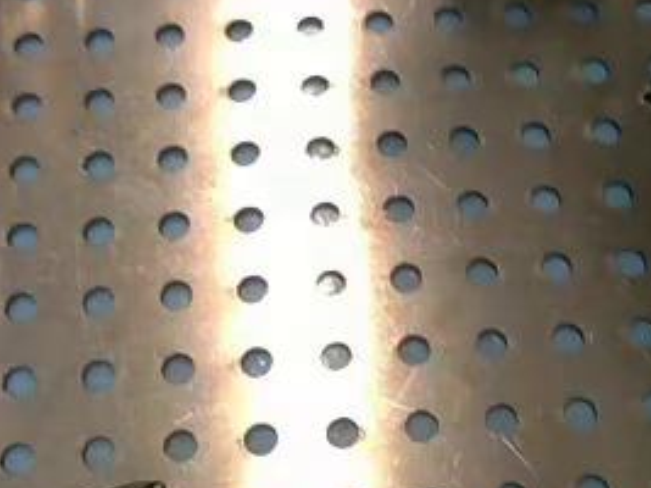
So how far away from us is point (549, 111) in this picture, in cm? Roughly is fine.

21

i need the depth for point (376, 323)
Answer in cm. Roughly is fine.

19

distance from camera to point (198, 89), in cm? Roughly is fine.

21

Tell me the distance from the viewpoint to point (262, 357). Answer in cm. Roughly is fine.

19

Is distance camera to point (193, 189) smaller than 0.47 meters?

yes

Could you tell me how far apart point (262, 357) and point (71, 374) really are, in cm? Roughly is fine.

4

